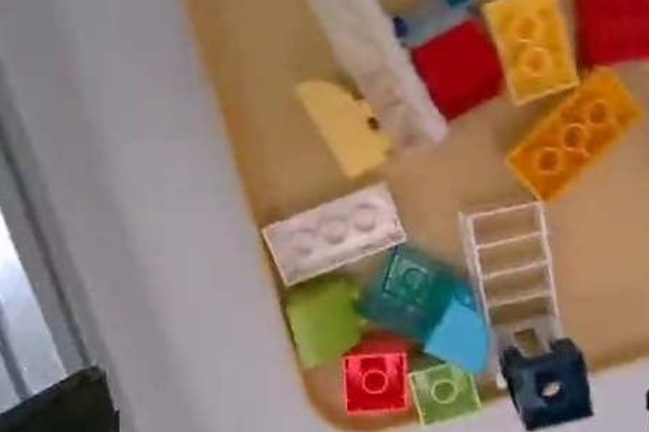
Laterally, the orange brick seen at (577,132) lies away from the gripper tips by 9 cm to the right.
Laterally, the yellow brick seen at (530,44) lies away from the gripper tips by 7 cm to the right.
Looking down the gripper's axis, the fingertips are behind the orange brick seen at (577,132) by 18 cm.
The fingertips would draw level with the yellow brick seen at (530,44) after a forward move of 19 cm.
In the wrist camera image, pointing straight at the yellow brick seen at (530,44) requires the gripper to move up.
